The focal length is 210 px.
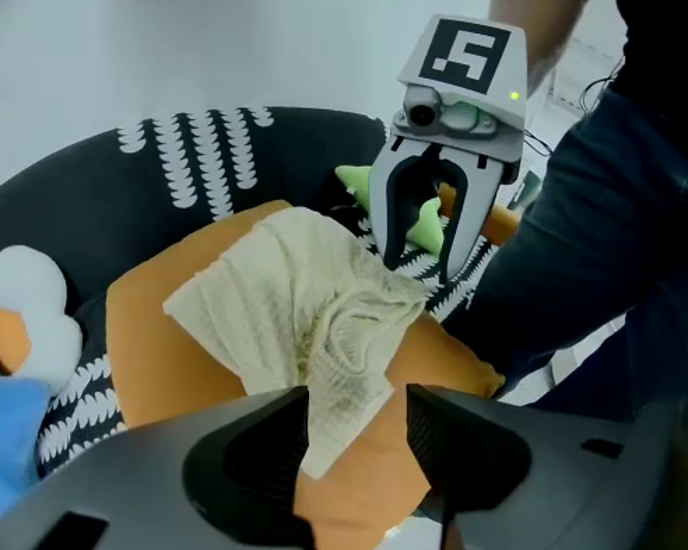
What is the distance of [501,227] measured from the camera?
0.576 meters

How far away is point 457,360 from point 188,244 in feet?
1.446

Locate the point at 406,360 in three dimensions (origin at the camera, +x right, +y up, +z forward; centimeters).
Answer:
(7.2, -9.9, 22.8)

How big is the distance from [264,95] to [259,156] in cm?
16.1

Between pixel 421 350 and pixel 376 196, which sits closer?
pixel 376 196

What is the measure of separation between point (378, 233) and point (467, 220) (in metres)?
0.070

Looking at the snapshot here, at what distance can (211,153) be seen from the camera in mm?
349

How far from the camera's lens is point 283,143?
44.0 centimetres

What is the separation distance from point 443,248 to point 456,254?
1.0 centimetres

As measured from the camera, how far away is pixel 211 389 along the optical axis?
186mm

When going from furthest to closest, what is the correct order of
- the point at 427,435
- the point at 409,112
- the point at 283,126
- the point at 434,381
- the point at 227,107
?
the point at 283,126 > the point at 227,107 > the point at 434,381 > the point at 409,112 > the point at 427,435

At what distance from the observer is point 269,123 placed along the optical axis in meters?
0.402

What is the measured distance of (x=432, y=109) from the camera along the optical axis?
4.66 inches

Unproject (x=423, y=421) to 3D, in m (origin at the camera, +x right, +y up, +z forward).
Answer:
(0.032, -0.061, 0.072)

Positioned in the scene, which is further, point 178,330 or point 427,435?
point 178,330

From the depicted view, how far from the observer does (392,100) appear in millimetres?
656

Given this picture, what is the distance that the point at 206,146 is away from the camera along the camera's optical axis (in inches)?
13.26

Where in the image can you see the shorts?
[285, 298]
